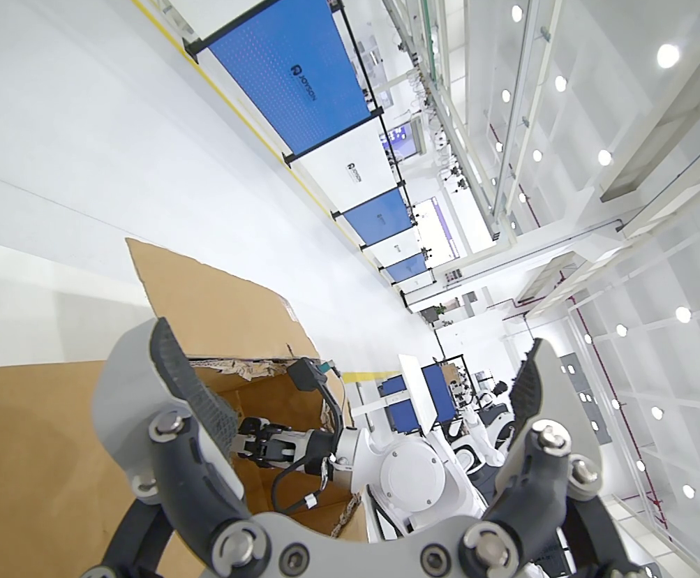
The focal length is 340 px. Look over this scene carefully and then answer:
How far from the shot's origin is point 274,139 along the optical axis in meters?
3.839

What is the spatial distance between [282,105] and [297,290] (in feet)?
5.971

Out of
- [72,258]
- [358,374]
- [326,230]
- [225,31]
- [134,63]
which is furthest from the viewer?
[326,230]

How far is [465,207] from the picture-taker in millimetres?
7046

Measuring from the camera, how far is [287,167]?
394.4 centimetres

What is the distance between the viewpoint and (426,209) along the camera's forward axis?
23.130ft

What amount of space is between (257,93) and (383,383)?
3.116 metres

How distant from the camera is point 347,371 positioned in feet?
10.194

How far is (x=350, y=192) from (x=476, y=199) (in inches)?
133.38

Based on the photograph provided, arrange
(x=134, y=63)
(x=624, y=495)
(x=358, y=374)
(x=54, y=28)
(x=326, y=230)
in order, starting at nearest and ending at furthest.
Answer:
(x=54, y=28)
(x=134, y=63)
(x=358, y=374)
(x=326, y=230)
(x=624, y=495)

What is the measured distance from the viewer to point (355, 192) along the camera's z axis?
4.876m

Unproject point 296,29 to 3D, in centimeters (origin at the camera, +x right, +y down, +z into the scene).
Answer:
(-41.7, -201.0, 275.9)

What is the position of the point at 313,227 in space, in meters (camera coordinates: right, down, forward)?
(-0.420, -0.692, 3.959)

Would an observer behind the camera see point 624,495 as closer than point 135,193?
No

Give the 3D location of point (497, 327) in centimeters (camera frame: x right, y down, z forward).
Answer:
(337.4, 85.9, 746.0)

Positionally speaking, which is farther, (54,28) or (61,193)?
(54,28)

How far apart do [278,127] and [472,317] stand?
5797mm

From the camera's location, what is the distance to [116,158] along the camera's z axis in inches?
58.20

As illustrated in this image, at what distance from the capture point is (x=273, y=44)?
2803 millimetres

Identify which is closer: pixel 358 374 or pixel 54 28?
pixel 54 28

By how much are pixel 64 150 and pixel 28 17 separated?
616mm

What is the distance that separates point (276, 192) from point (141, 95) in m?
1.504

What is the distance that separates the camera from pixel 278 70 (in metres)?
3.013
